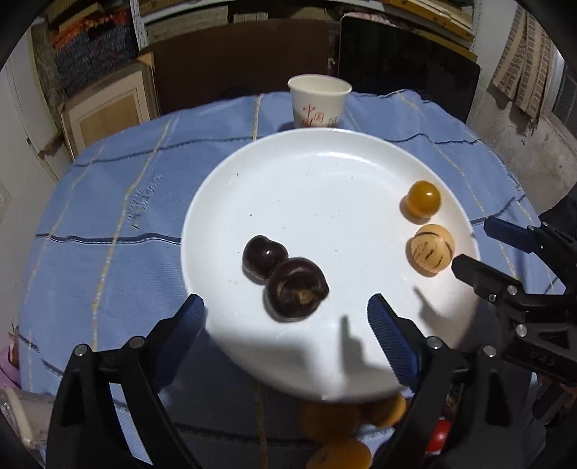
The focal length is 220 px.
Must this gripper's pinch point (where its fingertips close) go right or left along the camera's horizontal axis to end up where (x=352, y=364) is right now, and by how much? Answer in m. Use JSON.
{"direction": "right", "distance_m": 0.046}

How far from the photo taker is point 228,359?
0.136m

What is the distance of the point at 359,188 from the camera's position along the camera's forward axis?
217mm

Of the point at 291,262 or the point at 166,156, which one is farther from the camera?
the point at 166,156

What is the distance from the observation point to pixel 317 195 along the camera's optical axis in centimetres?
21.0

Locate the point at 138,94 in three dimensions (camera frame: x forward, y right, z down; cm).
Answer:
(69.6, -68.0, -66.4)

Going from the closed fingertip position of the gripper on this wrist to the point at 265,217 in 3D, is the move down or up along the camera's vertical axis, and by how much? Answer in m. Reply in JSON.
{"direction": "up", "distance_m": 0.053}

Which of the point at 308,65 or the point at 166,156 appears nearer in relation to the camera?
the point at 166,156

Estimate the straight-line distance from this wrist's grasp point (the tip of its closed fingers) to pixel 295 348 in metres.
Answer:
0.041

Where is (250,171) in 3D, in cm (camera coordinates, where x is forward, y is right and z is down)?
(21.2, -3.4, -6.6)

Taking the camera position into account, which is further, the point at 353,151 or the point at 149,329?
the point at 353,151

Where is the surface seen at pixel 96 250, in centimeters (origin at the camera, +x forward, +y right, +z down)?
(18.1, -21.1, 1.4)

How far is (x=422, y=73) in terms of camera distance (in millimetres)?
1009

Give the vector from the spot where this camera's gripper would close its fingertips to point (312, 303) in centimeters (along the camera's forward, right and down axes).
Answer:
(0.2, 1.7, 0.6)

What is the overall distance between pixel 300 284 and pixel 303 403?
0.250 ft

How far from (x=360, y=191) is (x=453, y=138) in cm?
29.8

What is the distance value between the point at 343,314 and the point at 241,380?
3.45 inches

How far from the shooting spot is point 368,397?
0.094 metres

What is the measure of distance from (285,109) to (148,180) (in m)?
0.235

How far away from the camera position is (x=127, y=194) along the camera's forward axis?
0.741 ft

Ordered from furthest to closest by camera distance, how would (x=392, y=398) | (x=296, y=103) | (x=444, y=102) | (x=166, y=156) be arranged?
(x=444, y=102) > (x=166, y=156) > (x=296, y=103) > (x=392, y=398)

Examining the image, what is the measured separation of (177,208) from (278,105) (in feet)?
0.789

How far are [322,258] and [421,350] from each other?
0.383ft

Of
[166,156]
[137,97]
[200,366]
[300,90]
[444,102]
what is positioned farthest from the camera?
[444,102]

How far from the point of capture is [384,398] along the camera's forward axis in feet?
0.339

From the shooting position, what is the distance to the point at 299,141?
0.225m

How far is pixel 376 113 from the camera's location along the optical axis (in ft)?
1.049
